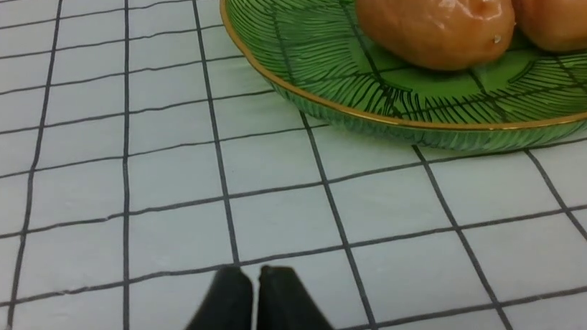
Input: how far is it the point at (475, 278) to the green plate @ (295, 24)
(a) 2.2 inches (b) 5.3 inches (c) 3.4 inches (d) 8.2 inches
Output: d
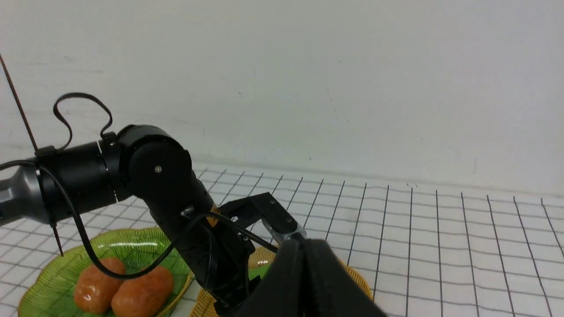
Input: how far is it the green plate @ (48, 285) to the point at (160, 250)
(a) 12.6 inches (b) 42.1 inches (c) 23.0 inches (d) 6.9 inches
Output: d
